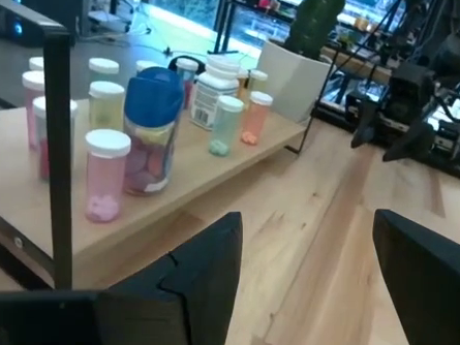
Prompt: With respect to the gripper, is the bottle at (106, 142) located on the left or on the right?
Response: left

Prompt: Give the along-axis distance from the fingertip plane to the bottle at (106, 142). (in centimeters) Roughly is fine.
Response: approx. 11 cm

